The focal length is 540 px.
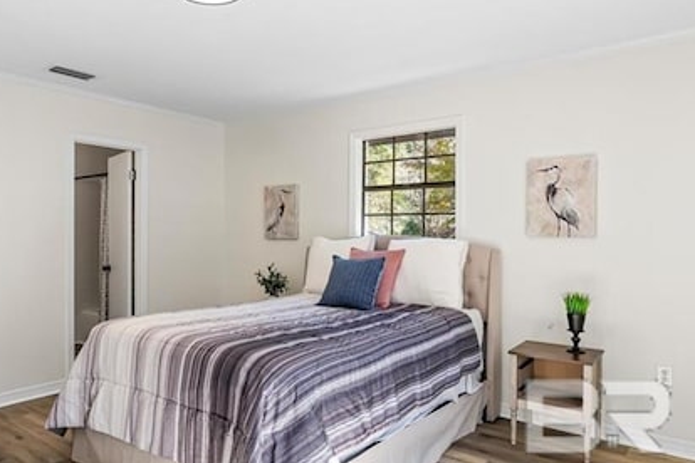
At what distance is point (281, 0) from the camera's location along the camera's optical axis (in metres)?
2.64

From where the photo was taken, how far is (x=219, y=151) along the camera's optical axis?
5.46 m

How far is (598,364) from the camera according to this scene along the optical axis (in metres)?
3.09

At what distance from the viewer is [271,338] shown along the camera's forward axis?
2.40 m

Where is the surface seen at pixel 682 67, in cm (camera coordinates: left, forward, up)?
(-186, 309, 91)

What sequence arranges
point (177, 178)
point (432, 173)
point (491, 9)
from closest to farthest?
point (491, 9) < point (432, 173) < point (177, 178)

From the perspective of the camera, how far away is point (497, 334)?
11.9 feet

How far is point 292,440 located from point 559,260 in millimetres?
2240

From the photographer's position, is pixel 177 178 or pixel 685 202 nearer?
pixel 685 202

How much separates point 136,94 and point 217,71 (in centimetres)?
102

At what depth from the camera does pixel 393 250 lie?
12.2 feet

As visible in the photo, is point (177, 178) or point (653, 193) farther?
point (177, 178)

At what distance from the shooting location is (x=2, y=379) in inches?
148

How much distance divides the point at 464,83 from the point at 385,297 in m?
1.66

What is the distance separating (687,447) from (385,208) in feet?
8.27

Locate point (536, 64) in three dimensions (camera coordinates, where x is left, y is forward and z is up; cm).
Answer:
(-122, 357, 109)

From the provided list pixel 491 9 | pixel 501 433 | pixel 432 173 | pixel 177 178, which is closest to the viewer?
pixel 491 9

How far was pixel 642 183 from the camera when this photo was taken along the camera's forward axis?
125 inches

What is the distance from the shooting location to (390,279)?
11.6 feet

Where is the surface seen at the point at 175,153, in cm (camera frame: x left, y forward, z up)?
(164, 502, 74)

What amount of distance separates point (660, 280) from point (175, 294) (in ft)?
12.9

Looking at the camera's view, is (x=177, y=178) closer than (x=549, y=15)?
No

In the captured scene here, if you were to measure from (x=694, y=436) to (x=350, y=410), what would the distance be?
6.85 feet
